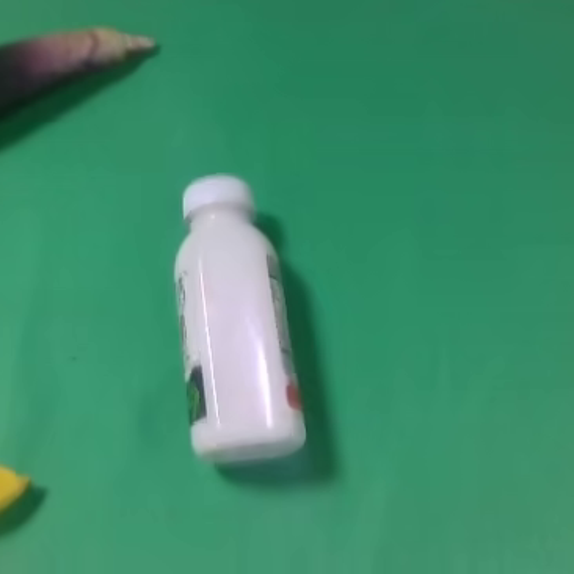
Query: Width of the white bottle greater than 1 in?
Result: Yes.
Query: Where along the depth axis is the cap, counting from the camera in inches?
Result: 20.9
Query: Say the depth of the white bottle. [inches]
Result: 18.3
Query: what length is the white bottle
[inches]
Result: 6.1
